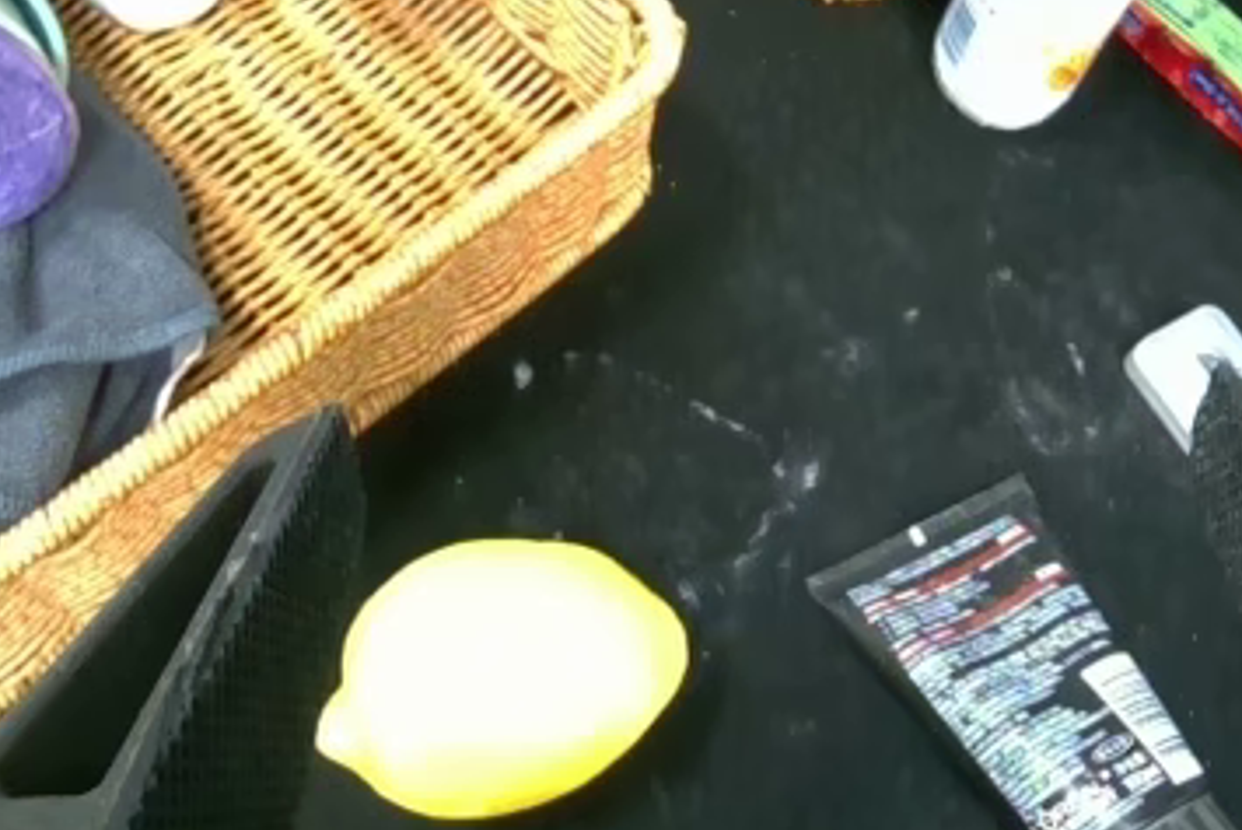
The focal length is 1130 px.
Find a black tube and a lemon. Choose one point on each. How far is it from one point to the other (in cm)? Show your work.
Black tube: pixel (1040, 709), depth ≈ 29.4 cm
Lemon: pixel (502, 674), depth ≈ 25.5 cm
Difference across the image ≈ 13.5 cm
Depth difference = 29.4 - 25.5 = 3.9 cm
Straight-line distance = √(difference across the image² + depth difference²) = √(13.5² + 3.9²) = 14.1 cm
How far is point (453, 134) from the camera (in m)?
0.357
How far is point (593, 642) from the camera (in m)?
0.263
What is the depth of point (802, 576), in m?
0.329
